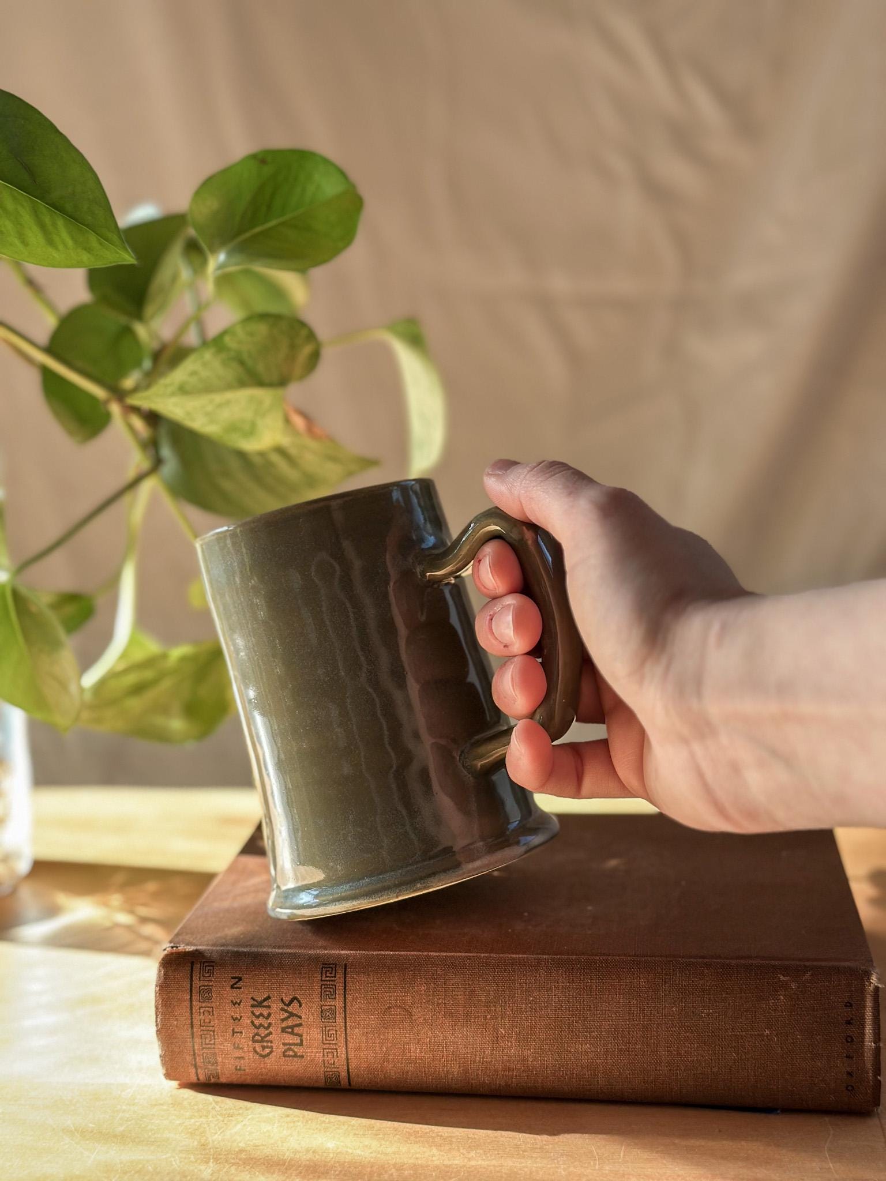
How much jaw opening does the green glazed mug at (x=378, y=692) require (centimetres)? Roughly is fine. About 12 centimetres
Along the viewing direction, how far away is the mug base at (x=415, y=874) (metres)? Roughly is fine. About 0.57 metres
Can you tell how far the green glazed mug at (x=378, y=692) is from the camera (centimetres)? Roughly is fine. About 58 centimetres
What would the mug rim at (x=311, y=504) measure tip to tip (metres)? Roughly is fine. About 0.08 metres
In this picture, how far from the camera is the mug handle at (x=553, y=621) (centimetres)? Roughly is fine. About 57 centimetres
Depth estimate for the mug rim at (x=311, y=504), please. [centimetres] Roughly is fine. About 58 centimetres
